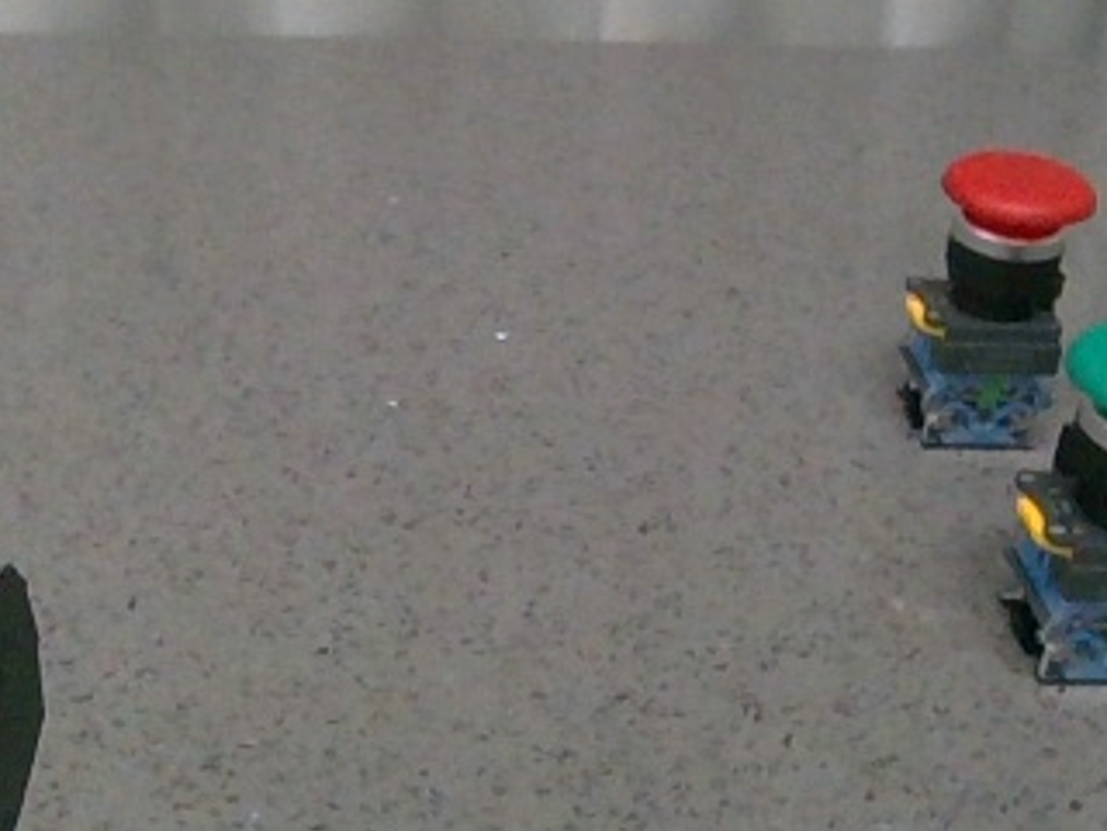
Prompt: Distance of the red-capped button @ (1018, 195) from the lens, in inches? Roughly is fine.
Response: about 14 in

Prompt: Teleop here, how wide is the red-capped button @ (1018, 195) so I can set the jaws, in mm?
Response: about 37 mm

